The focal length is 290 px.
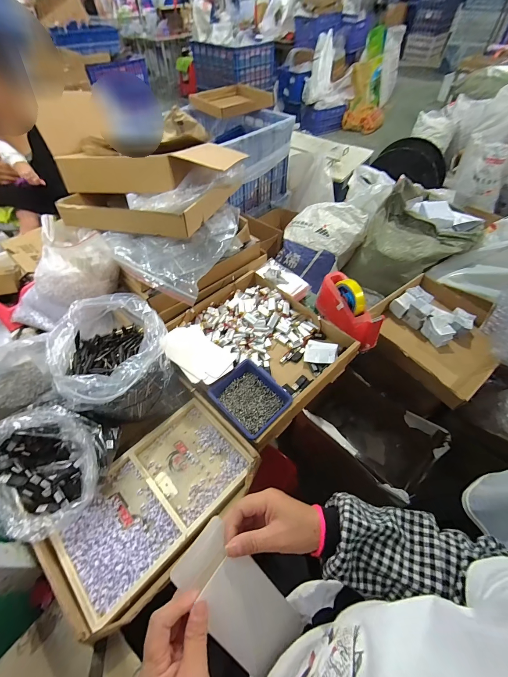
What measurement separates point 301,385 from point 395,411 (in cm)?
59.0

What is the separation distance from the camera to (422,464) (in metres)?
0.96

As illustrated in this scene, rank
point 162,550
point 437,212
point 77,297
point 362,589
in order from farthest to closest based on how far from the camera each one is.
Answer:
1. point 437,212
2. point 77,297
3. point 162,550
4. point 362,589

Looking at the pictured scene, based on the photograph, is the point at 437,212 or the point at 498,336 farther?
the point at 437,212

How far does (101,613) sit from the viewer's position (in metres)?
0.42

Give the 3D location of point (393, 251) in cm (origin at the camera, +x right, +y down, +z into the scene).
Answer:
(64.9, -40.8, 133.0)

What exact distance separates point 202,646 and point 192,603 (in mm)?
31

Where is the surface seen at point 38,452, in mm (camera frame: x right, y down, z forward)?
(-411, 217, 543)

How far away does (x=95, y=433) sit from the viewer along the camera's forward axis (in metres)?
0.53

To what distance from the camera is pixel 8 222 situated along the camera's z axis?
3.878 ft

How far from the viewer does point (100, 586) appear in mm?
439

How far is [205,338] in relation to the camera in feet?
2.26

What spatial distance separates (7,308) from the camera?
72.8cm

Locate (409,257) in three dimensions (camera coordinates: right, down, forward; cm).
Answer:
(72.2, -37.7, 132.1)

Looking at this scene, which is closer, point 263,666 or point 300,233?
point 263,666

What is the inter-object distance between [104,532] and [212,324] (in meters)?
0.46

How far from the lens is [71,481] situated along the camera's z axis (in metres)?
0.52

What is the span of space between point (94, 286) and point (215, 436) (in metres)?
0.47

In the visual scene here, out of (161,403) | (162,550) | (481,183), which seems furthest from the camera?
(481,183)

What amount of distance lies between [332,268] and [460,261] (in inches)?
21.88

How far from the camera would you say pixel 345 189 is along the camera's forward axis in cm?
195.4

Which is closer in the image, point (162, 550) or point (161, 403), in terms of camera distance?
point (162, 550)

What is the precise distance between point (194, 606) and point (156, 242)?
2.232 ft
